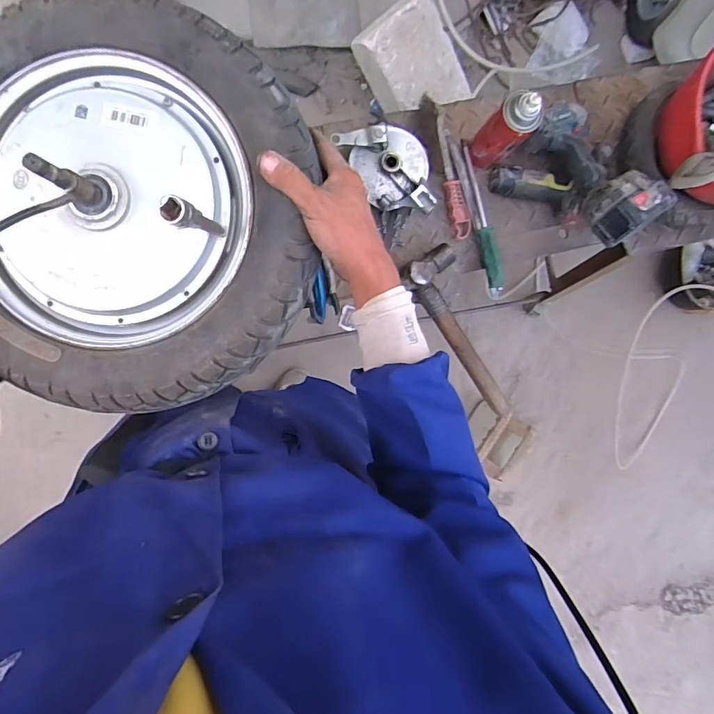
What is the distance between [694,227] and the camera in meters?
0.828

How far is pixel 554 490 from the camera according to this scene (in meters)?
1.853

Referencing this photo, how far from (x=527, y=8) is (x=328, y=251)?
1.654 meters

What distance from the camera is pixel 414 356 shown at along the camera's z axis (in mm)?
418

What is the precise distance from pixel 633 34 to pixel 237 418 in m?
1.874

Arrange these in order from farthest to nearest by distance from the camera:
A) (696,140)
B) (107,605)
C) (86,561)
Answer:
(696,140) → (86,561) → (107,605)

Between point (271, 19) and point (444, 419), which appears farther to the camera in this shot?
point (271, 19)

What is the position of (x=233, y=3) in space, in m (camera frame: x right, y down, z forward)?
(-0.343, -0.982, 1.278)

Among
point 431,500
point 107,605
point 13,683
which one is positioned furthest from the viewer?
point 431,500

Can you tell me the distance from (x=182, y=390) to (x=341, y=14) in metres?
1.354

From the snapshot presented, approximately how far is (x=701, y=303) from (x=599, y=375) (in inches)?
24.82

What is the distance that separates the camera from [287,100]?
1.414ft

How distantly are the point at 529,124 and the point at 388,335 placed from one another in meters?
0.439

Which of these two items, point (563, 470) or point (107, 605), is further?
point (563, 470)

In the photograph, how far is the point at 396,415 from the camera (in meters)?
0.398

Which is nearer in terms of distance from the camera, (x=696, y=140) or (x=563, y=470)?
(x=696, y=140)

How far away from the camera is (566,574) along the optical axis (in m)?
2.009

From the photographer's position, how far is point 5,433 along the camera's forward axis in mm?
1324

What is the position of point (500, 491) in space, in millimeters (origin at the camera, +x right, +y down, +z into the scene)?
(561, 525, 1795)

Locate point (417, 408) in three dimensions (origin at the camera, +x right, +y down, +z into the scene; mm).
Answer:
(51, 43, 386)

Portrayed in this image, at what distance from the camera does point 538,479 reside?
1816 millimetres

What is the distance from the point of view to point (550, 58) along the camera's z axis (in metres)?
1.560

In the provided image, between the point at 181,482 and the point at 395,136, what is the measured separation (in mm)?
612
